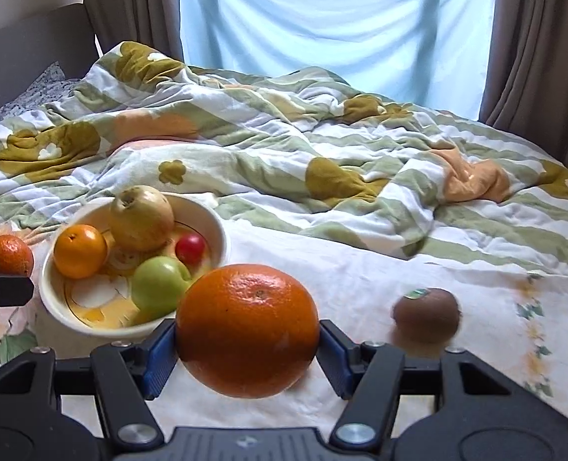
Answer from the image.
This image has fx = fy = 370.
lens-to-spot at pixel (459,9) distance (inches) ... 44
lens-to-spot at pixel (64,283) distance (inches) ... 13
distance from camera to the spot at pixel (26,312) (inches) ... 12
the spot at pixel (64,283) to the spot at pixel (26,312) dist (inches) ... 2
distance from camera to the spot at pixel (155,309) (inches) ... 11
sensor-to-spot at pixel (298,238) distance (inches) ... 17
the spot at pixel (155,299) depth from viewpoint (inches) ... 11
sensor-to-spot at pixel (462,345) distance (inches) ... 12
